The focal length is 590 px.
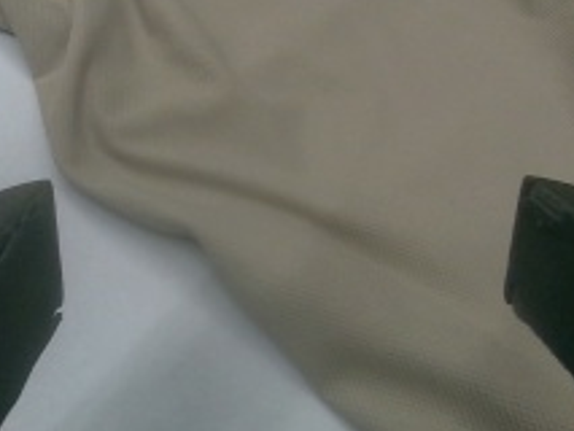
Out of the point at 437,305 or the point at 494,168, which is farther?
the point at 494,168

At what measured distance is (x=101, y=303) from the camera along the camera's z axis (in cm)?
14.3

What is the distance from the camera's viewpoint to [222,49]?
7.58 inches

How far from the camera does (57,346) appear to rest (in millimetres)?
136

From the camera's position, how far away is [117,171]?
0.534ft

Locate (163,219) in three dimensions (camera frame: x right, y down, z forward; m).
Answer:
(-0.033, 0.001, 0.155)

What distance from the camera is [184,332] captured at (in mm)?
143

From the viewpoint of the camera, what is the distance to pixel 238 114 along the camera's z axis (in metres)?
0.179

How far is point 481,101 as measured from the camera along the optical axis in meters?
0.195

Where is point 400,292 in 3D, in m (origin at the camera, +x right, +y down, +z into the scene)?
(0.029, 0.019, 0.156)

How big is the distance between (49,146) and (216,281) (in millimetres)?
65

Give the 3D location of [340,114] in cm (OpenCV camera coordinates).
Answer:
(1.7, -3.2, 18.5)

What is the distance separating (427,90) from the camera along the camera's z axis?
195 millimetres

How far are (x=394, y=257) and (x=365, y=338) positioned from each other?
0.082 feet

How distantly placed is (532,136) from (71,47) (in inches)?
5.79

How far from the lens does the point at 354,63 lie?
0.198 m

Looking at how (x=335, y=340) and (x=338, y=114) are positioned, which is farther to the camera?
(x=338, y=114)

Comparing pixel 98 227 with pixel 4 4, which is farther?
pixel 4 4

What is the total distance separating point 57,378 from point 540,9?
0.686 feet

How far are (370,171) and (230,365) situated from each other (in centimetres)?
7.1

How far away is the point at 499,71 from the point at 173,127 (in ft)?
0.370
